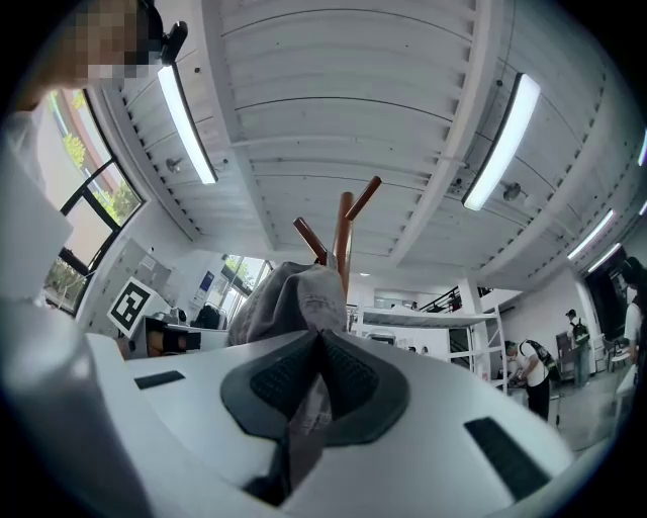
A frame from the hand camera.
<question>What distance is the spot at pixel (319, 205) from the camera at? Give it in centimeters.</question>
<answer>Close to 181.6 centimeters.</answer>
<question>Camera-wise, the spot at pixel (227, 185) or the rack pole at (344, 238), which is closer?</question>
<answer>The rack pole at (344, 238), it seems.</answer>
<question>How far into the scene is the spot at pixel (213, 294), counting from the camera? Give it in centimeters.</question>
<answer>Looks like 394.2 centimeters.</answer>
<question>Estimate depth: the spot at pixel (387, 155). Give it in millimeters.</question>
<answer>1175 millimeters, roughly.</answer>
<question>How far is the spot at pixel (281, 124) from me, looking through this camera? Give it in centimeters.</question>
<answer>Close to 109.0 centimeters.</answer>
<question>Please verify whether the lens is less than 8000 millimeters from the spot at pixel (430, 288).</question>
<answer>Yes</answer>
